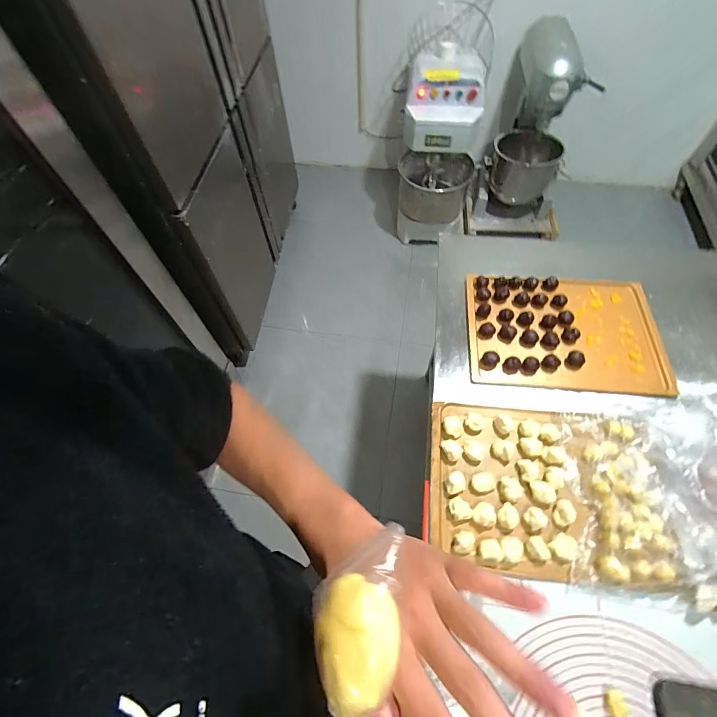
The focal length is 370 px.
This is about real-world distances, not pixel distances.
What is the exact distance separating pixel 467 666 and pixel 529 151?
1859 mm

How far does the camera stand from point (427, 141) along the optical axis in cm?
148.9

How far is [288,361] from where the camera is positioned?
1688 mm

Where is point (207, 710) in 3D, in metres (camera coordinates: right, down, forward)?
(-0.090, 0.211, 0.220)

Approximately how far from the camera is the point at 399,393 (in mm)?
1656

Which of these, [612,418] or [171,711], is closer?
[171,711]

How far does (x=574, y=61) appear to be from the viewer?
122.8cm

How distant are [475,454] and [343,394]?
0.963 m

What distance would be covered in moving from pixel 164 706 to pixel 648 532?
776mm

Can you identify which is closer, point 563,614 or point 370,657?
point 370,657

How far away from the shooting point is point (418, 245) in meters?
1.957

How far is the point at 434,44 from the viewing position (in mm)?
1340

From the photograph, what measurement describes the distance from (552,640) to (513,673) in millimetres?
565

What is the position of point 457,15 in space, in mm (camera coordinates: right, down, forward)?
(334, -1161, 1246)

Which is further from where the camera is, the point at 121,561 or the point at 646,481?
the point at 646,481

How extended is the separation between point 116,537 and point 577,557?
72.8 centimetres

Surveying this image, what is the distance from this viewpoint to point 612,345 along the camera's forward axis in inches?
32.83

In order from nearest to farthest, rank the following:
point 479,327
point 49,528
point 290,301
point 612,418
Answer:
point 49,528, point 612,418, point 479,327, point 290,301

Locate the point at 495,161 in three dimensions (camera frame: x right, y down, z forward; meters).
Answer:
(0.621, -0.894, 1.667)

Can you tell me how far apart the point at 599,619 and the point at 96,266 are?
53.99 inches

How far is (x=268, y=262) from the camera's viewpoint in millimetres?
1721

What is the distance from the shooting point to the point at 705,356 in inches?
34.52

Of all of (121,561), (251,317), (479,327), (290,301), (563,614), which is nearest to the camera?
(121,561)
